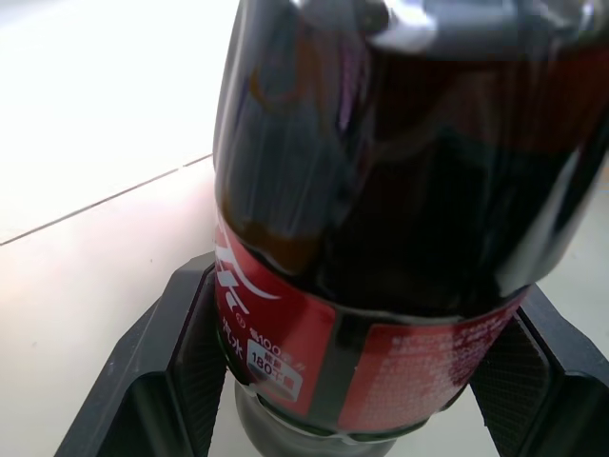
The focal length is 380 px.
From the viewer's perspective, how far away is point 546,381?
58 millimetres

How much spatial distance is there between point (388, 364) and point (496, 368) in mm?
28

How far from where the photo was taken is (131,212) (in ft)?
0.563

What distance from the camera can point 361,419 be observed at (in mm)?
62

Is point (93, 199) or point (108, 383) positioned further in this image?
point (93, 199)

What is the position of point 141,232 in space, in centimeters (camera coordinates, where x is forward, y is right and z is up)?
(16.6, -7.3, -0.1)

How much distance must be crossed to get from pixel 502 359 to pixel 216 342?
53 millimetres

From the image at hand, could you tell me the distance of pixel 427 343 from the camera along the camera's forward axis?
55 mm

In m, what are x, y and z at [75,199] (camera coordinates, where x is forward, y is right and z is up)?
(0.171, -0.106, 0.014)

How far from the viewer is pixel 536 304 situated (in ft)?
0.222

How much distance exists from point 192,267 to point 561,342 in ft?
0.221

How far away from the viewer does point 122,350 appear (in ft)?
0.199

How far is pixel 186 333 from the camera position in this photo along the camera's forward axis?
0.063m

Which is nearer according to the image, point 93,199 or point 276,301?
point 276,301

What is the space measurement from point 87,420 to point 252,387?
0.085 feet

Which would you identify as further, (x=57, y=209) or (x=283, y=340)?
(x=57, y=209)

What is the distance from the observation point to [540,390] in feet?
0.195

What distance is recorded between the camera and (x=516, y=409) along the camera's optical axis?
0.213 ft

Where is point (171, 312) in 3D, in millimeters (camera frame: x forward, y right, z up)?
(65, -23, -14)

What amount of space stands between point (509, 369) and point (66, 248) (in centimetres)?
16.5

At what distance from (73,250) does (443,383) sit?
6.05 inches
